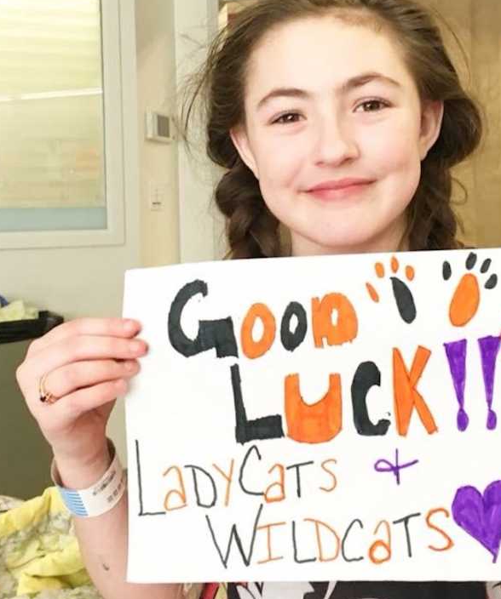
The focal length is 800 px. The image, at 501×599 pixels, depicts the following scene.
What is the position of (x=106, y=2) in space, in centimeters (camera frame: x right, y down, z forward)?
(-54, -111, 298)

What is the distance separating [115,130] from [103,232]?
39cm

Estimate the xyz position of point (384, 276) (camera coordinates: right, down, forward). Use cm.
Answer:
(11, -2, 68)

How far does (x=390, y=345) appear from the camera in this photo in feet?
2.24

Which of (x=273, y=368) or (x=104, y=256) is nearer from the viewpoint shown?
(x=273, y=368)

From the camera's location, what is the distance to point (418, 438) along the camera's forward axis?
0.68 meters

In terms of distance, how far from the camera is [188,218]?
11.3 feet

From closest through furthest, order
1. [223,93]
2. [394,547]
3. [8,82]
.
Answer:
[394,547]
[223,93]
[8,82]

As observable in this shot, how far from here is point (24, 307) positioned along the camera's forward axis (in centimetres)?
284

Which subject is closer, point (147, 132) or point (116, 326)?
point (116, 326)

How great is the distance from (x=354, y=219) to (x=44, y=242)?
7.59ft

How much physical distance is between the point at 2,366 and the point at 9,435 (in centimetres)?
23

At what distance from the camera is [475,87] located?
265cm

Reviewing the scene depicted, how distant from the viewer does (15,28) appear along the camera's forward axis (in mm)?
2889

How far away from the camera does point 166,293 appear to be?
2.31 feet

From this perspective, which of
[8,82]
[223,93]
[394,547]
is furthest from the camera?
[8,82]

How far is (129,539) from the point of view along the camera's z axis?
29.1 inches

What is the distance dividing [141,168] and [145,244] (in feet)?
0.99

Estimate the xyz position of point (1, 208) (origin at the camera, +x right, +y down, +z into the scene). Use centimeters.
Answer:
(-89, -33, 291)

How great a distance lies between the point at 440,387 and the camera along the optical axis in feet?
2.21

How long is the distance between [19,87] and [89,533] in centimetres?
243

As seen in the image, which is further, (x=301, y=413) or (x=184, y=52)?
(x=184, y=52)

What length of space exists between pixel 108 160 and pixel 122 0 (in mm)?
605
